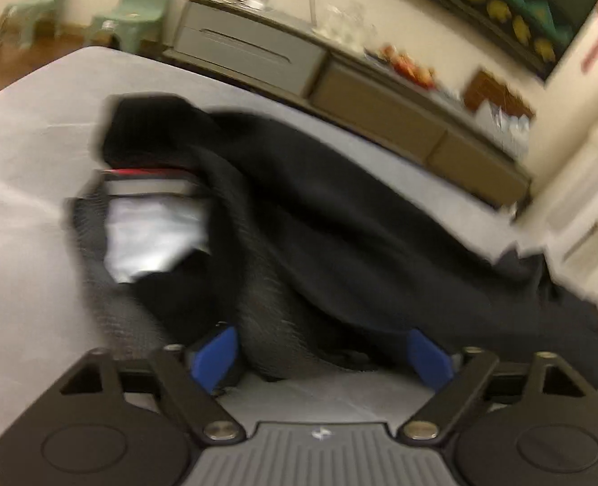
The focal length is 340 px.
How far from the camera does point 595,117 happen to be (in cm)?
128.7

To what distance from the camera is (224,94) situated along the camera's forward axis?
40.7cm

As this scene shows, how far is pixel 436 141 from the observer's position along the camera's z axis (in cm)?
128.2

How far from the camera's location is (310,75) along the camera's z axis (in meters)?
1.196

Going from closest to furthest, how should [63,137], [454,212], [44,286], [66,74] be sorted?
[44,286]
[63,137]
[66,74]
[454,212]

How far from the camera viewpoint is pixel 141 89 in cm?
33.9

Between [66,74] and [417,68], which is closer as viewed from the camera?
[66,74]

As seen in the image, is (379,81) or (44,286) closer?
(44,286)

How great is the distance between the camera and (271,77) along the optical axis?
1.215m

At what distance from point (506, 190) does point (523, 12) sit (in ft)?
2.969

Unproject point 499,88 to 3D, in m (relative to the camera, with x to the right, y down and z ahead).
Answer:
(1.006, -0.803, 1.348)

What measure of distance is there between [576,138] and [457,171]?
100.1cm

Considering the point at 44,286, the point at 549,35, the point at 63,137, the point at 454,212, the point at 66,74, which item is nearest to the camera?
the point at 44,286

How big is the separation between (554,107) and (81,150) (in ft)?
6.791

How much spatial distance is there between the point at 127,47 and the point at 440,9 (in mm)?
1430

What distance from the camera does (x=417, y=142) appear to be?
1.299 meters

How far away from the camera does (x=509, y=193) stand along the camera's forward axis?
1.379m

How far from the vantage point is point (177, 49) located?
1.159m

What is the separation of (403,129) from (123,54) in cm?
113.4

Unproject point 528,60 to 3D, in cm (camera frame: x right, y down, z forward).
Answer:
(108.8, -90.8, 115.1)

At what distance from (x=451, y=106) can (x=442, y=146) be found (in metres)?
0.192

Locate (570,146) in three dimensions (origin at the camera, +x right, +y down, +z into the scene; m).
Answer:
(1.625, -0.609, 1.463)

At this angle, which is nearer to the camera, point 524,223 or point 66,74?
point 66,74
